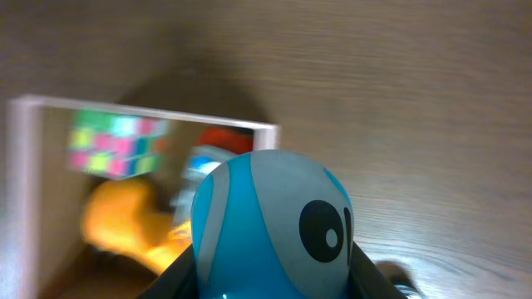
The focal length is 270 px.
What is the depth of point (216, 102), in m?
0.28
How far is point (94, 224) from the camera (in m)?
0.24
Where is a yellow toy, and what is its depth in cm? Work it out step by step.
Location: (131, 231)
Opposite edges: (123, 254), (154, 192)
Apparent size = √((154 − 123)² + (254 − 192)²) = 69 px
Actual size ≈ 6.5 cm
Depth = focal length × actual size ÷ apparent size = 270 × 6.5 ÷ 69 = 25.4 cm
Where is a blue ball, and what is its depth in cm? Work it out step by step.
Location: (272, 208)
Opposite edges: (192, 224), (353, 224)
Apparent size = 353 − 192 = 161 px
Actual size ≈ 4.7 cm
Depth = focal length × actual size ÷ apparent size = 270 × 4.7 ÷ 161 = 7.9 cm
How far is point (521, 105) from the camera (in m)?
0.25
